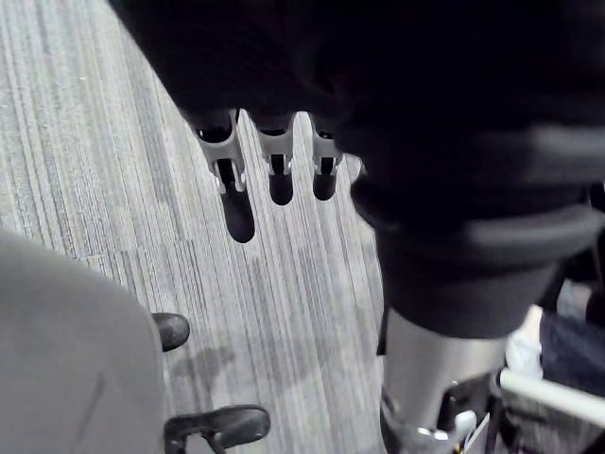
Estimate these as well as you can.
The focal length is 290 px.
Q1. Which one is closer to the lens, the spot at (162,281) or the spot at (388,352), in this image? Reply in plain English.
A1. That's the spot at (388,352).

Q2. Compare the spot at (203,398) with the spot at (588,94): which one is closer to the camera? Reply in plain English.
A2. Looks like the spot at (588,94).

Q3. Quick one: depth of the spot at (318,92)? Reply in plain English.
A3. Estimated at 7.0 cm.

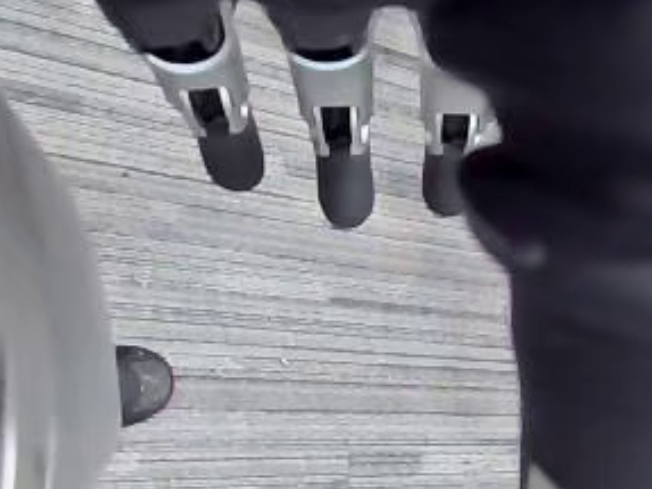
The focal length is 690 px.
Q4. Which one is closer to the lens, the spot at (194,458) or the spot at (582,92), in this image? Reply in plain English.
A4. That's the spot at (582,92).

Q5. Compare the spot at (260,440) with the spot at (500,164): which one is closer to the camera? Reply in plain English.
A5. Looks like the spot at (500,164).

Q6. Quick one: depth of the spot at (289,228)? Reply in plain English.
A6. Estimated at 61.3 cm.

